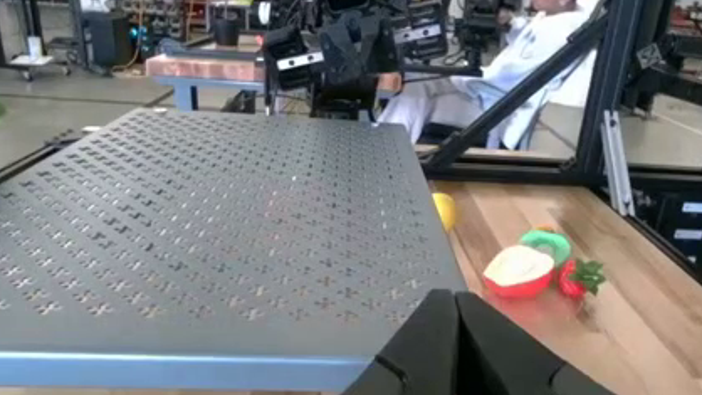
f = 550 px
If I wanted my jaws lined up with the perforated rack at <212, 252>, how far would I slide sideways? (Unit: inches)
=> left 4 inches
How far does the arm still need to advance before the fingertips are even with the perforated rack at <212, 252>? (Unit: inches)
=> 5 inches
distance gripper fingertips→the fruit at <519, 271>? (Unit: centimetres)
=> 40 centimetres
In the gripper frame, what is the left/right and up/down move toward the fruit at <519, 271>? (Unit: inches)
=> right 4 inches, down 6 inches
